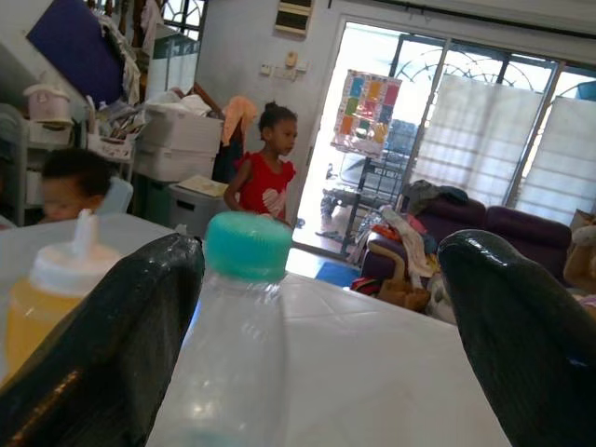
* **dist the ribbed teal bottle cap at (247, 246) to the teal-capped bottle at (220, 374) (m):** 0.04
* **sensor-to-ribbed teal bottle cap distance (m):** 0.12
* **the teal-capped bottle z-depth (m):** 0.12
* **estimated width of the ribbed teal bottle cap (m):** 0.03
